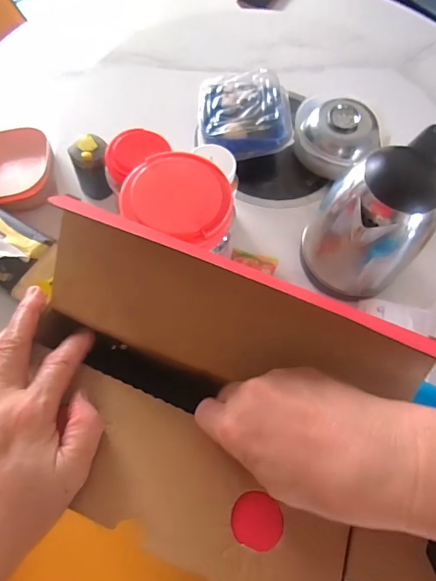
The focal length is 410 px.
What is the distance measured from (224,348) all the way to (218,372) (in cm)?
1.7

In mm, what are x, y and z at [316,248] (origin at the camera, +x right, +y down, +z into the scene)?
(141, -61, 584)

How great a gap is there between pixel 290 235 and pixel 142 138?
0.279 m

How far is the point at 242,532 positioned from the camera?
0.255m

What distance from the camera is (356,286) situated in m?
0.589

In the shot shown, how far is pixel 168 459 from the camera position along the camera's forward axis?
0.274 metres

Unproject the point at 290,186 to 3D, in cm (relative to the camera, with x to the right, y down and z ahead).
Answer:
(13.9, -19.9, 77.7)

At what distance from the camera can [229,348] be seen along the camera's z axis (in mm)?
278

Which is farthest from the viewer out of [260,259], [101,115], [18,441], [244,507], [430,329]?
[101,115]

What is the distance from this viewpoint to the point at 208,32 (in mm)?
907

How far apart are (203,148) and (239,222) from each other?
0.473ft

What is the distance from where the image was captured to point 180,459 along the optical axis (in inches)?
10.82

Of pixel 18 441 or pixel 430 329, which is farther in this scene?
pixel 430 329

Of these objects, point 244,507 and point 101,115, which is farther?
point 101,115

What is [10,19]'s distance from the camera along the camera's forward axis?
1.077m

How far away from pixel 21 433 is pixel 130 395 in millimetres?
76

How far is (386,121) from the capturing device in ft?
2.357

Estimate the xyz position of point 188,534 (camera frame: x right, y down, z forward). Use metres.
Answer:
(-0.018, 0.150, 0.250)

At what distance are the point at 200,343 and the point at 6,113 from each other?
694 millimetres

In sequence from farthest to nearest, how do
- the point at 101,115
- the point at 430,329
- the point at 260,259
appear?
the point at 101,115
the point at 260,259
the point at 430,329

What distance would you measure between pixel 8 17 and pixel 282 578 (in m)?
1.358

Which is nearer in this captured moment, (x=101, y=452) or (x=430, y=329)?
(x=101, y=452)

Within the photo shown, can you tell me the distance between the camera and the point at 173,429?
0.286 m
